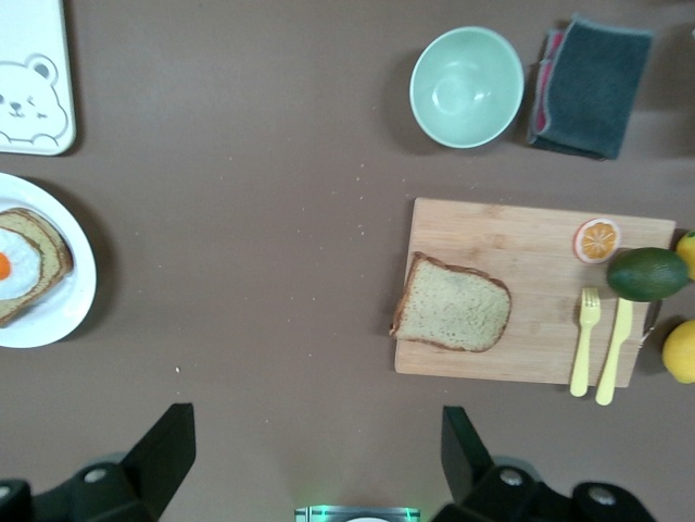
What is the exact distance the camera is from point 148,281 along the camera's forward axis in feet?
1.822

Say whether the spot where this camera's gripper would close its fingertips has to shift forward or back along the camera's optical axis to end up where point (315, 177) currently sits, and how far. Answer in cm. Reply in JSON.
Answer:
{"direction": "forward", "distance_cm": 35.7}

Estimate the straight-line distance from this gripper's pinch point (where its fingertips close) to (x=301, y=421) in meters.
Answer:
0.482

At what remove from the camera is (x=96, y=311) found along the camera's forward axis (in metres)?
0.566

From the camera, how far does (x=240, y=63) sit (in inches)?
19.16

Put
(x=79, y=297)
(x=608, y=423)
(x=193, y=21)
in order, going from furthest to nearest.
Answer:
(x=608, y=423), (x=79, y=297), (x=193, y=21)

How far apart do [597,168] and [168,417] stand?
0.556 m

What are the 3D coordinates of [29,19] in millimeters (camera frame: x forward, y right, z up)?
(469, -360, 273)

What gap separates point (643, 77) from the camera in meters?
0.491

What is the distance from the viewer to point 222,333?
0.574 meters

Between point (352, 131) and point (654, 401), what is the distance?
22.66 inches

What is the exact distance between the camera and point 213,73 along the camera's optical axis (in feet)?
1.604

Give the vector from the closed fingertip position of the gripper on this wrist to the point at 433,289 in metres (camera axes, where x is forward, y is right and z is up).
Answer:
(0.363, 0.115, 0.026)

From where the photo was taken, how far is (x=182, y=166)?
51.7cm

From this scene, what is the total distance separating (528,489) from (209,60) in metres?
0.525

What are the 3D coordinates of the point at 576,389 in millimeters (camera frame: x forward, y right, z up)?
(578, 313, -176)

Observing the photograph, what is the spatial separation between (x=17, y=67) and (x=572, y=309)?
29.16 inches

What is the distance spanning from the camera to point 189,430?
145mm

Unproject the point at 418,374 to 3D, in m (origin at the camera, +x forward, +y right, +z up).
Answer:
(0.591, 0.096, -0.157)

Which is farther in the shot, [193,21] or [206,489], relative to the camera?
[206,489]

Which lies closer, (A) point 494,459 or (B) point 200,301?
(B) point 200,301

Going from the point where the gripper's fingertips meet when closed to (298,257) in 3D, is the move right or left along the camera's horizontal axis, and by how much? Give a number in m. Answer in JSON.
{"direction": "left", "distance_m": 0.057}

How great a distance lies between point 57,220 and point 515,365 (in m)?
0.620

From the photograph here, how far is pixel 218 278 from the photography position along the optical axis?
0.554 meters

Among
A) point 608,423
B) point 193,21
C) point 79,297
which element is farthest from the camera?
point 608,423

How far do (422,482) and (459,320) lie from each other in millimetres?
282

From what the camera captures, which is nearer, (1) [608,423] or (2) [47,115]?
(2) [47,115]
